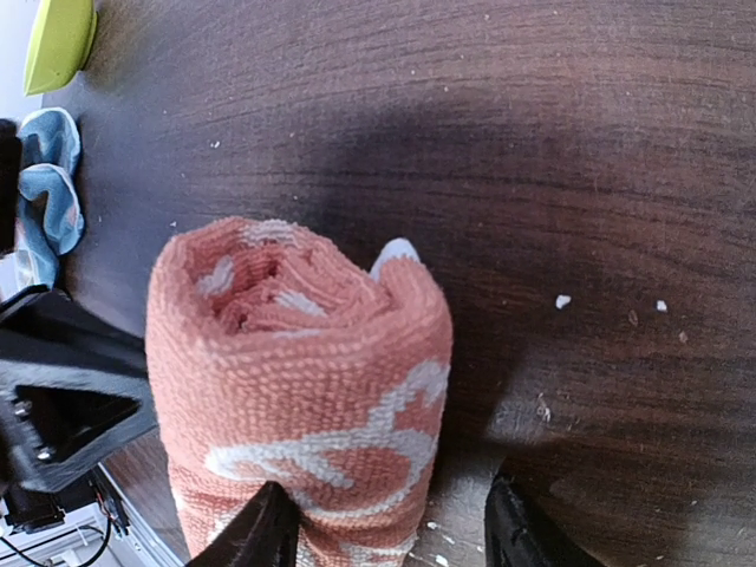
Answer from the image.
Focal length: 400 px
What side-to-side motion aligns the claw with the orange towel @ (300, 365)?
1.6 cm left

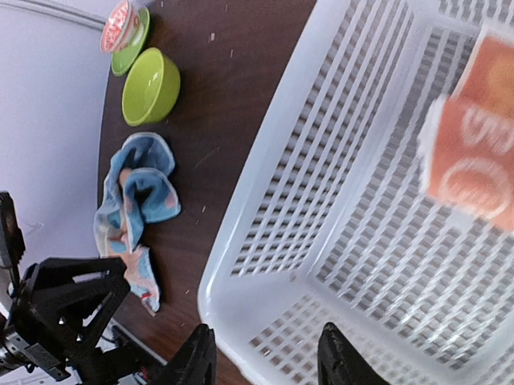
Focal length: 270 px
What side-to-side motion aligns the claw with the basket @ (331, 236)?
6.1 cm right

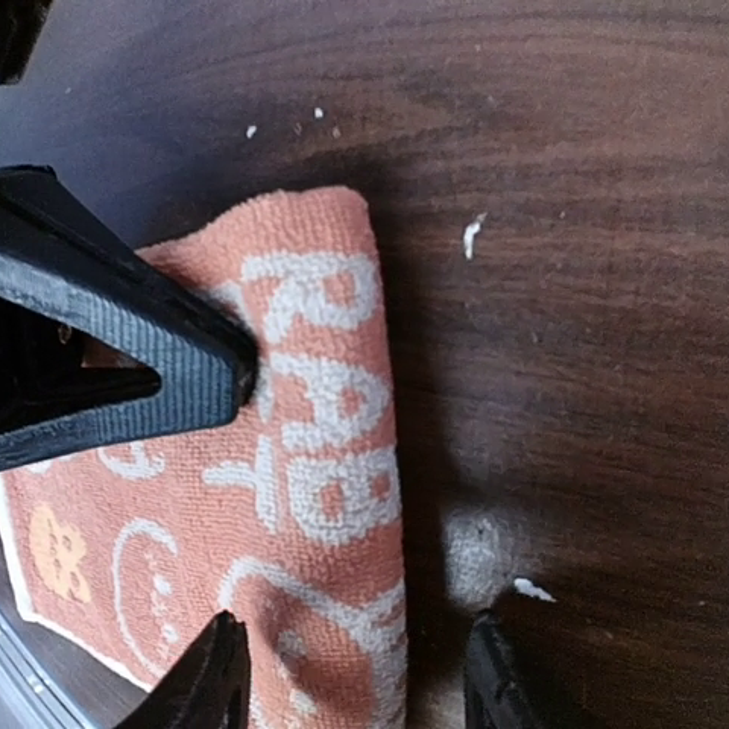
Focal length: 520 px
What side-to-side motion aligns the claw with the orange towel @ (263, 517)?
1.8 cm left

